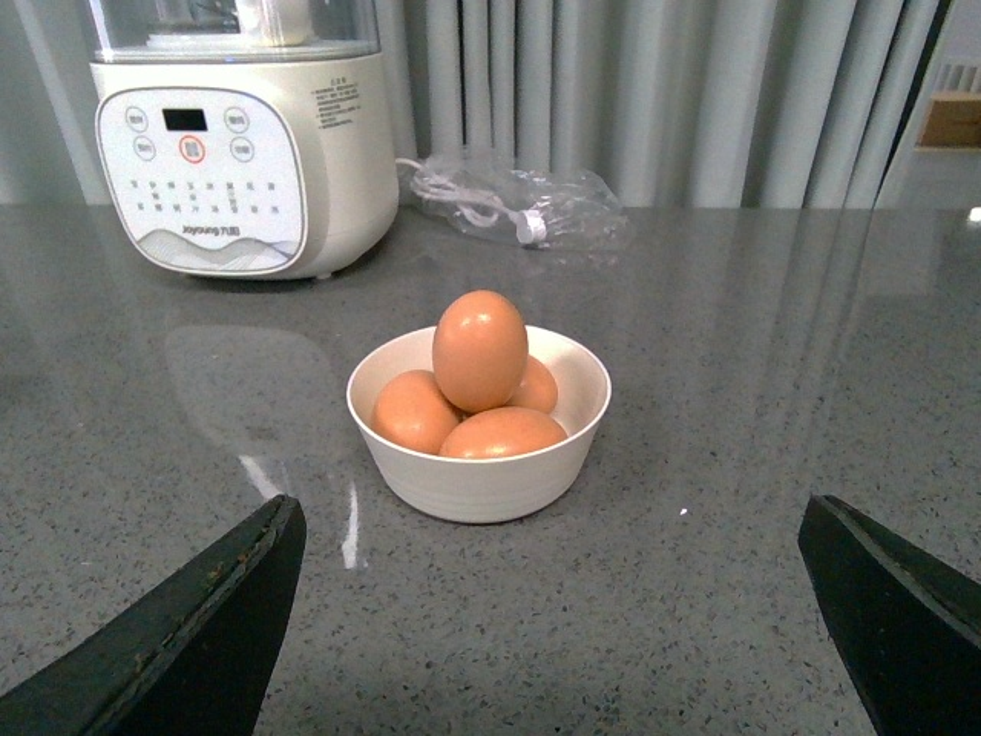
Depth of the smooth orange-brown egg at column 414, row 414 from the viewer?
[a] 39.0 cm
[b] 27.2 cm
[c] 55.9 cm
b
Could you tell me how far to the left or right the smooth orange-brown egg at column 414, row 414 is from the fingers?
[a] 4.3 cm left
[b] 4.3 cm right
a
Tool tip moves 8.2 cm along its heading. Still short of the white bowl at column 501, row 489 afterwards?
[a] No
[b] Yes
b
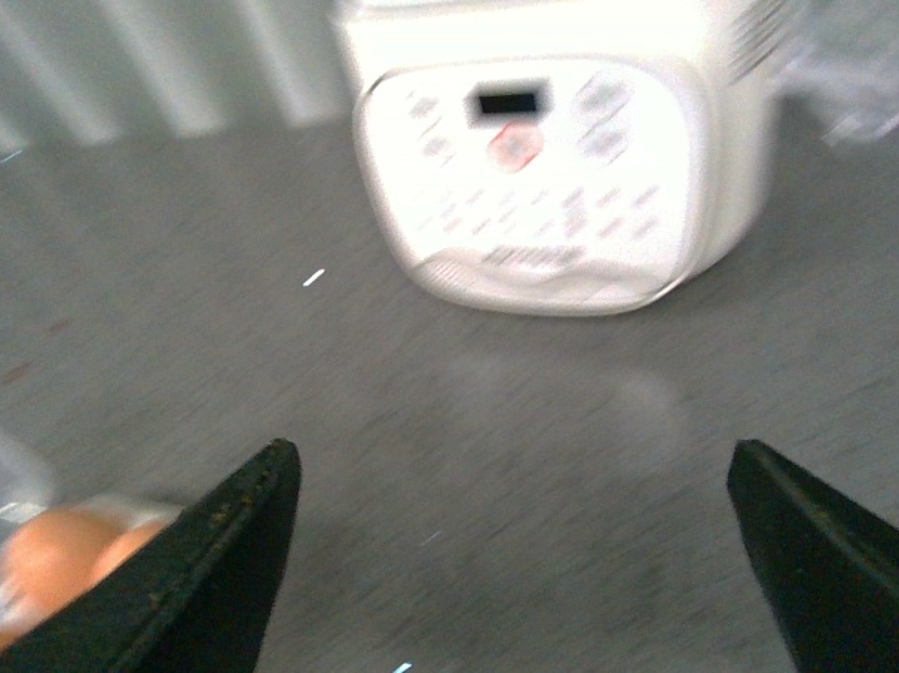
Depth of the egg at column 46, row 560 from the viewer?
[a] 26.2 cm
[b] 57.5 cm
[c] 126.5 cm
[d] 278.0 cm
a
Could you tell me how far to the left or right the egg at column 46, row 560 is from the fingers?
[a] 19.1 cm right
[b] 19.1 cm left
b
